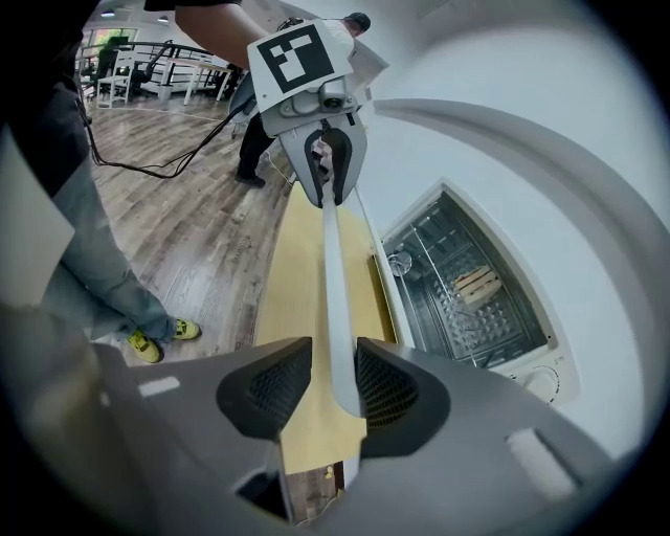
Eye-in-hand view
How much farther the surface at (263, 251) is than the surface at (324, 201) from the camera: 91 centimetres.
Looking at the surface at (310, 183) and the surface at (241, 333), the camera sits closer to the surface at (310, 183).
The range from the camera to the surface at (371, 155) is 152 centimetres.
